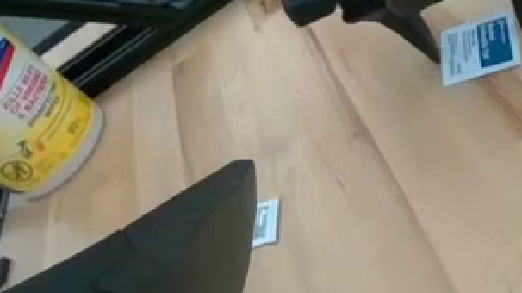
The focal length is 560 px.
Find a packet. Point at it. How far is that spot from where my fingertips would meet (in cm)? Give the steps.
Where the fingertips would meet: pixel (400, 181), depth: about 10.9 cm
Packet: pixel (479, 47), depth: about 35.8 cm
Forward = object depth - fingertip depth = 35.8 - 10.9 = 24.9 cm
Right of the fingertips: about 7.5 cm
Down from the fingertips: about -4.3 cm
Total distance = sqrt(forward^2 + right^2 + down^2) = sqrt(24.9^2 + 7.5^2 + (-4.3)^2) = 26.4 cm
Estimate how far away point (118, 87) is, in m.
0.563
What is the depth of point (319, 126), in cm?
38.4
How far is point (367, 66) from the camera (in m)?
0.399
